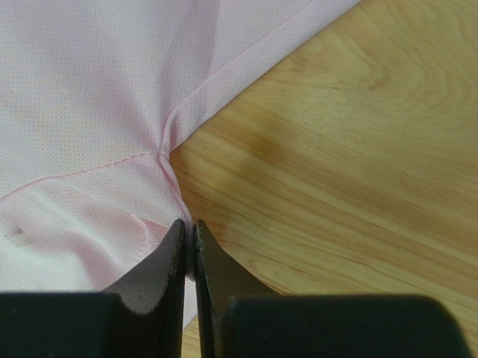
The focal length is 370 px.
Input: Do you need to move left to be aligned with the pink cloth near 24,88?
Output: Yes
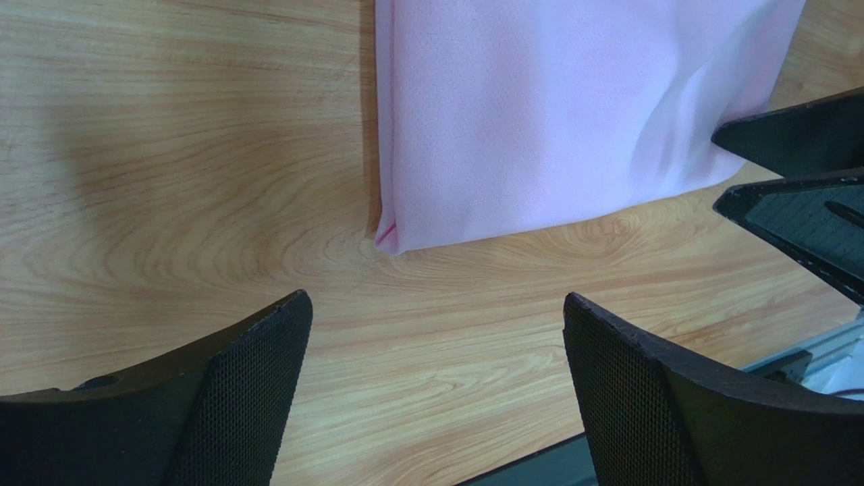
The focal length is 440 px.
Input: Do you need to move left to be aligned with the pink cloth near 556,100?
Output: No
